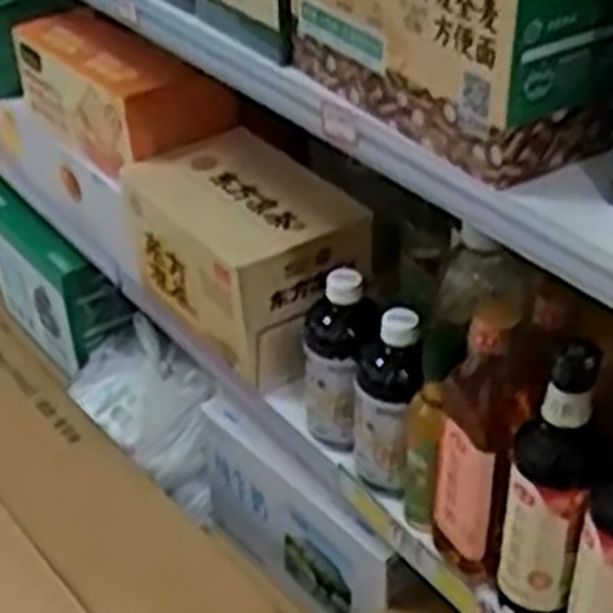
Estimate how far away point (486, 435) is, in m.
0.787
